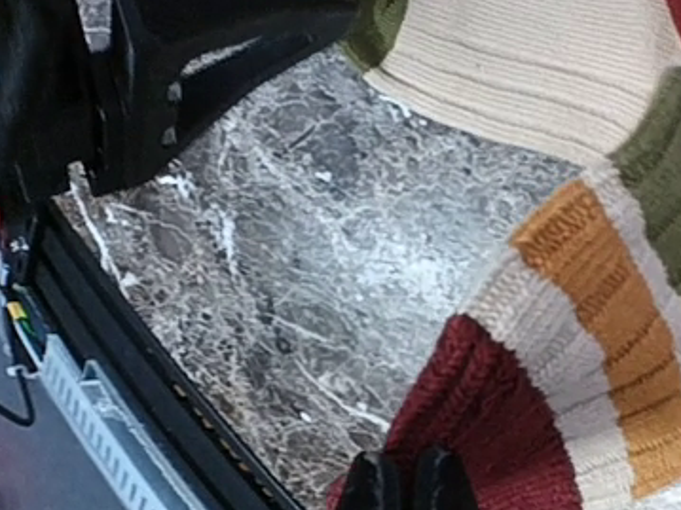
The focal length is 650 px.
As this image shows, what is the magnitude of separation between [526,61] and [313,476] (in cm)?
19.6

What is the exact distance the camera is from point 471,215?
222 millimetres

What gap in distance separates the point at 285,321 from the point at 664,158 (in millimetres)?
208

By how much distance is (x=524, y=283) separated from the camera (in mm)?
87

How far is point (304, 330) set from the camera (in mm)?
277

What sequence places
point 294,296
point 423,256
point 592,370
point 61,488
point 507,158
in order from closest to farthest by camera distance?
1. point 592,370
2. point 507,158
3. point 423,256
4. point 294,296
5. point 61,488

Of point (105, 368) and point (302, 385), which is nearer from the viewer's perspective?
point (302, 385)

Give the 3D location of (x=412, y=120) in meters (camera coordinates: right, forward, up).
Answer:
(0.026, 0.235, 0.050)

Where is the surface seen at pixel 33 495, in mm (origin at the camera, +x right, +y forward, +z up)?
(-267, 492, -204)

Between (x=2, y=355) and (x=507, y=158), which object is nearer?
(x=507, y=158)

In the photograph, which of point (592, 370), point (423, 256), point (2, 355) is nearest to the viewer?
point (592, 370)

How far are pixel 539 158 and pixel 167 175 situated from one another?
0.201 metres

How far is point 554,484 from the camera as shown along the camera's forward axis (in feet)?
0.318

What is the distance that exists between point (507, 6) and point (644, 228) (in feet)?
0.453

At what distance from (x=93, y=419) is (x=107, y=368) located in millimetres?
41

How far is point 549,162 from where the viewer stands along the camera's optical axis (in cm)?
20.3

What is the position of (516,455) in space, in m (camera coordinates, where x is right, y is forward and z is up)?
(0.026, 0.092, -0.030)

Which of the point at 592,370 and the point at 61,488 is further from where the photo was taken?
the point at 61,488

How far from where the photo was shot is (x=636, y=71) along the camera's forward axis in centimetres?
17.6

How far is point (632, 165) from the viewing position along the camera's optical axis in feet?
0.308

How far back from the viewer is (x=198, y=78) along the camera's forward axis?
17.3 cm

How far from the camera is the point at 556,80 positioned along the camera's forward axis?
0.195 metres

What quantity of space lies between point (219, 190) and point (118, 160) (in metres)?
0.145
